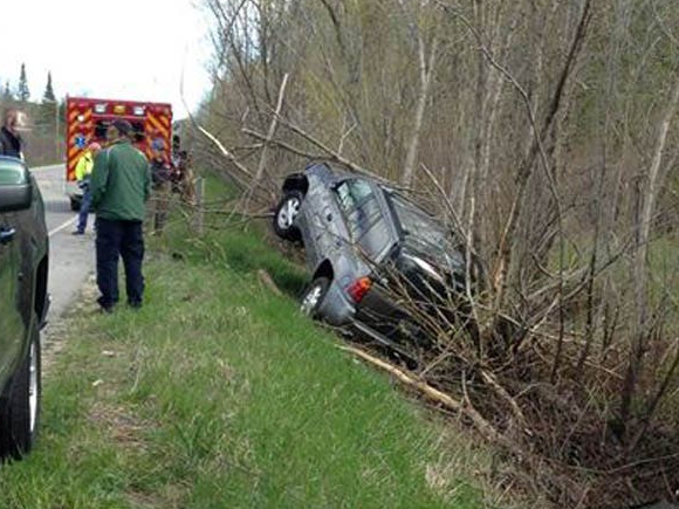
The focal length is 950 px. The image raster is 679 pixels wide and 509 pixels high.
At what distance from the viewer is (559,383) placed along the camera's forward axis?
29.9 feet

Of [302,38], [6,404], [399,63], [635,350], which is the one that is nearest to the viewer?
[6,404]

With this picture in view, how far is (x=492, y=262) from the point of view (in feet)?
31.8

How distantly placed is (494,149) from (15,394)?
6967 mm

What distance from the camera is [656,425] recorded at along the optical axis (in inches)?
350

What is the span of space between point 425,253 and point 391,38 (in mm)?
5820

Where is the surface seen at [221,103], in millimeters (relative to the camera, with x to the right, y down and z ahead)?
(-2598, -3336, 21027)

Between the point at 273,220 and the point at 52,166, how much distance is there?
1731 inches

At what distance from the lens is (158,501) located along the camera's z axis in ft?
13.9

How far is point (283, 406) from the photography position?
18.9 ft

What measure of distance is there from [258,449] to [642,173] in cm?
608

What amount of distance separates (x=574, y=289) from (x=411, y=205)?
97.4 inches

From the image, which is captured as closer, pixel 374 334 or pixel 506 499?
pixel 506 499

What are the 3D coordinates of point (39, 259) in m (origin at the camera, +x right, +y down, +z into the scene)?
(-1.65, 0.03, 5.23)

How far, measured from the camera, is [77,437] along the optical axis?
4.88m

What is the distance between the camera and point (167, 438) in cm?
493

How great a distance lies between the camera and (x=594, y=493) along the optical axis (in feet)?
25.5

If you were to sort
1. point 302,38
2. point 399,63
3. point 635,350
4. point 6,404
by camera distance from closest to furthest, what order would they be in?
1. point 6,404
2. point 635,350
3. point 399,63
4. point 302,38

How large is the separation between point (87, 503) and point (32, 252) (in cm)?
150

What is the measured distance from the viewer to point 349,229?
34.9ft

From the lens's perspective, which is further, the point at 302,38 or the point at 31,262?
the point at 302,38

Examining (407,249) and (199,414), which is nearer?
(199,414)

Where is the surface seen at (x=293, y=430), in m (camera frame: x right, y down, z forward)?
(-0.26, 0.98, 5.30)
